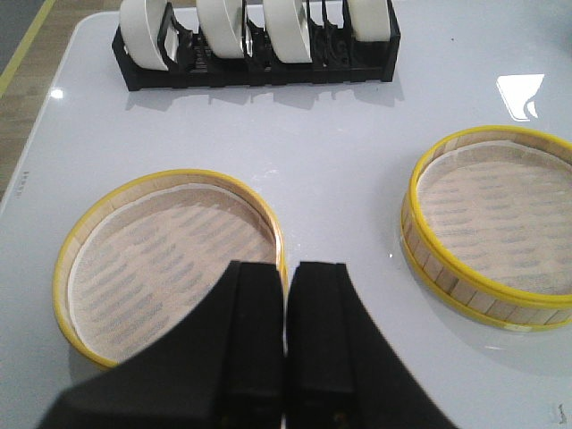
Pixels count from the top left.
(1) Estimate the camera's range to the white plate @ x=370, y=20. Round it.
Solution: 60 cm
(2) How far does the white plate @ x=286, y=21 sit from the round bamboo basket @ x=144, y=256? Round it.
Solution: 36 cm
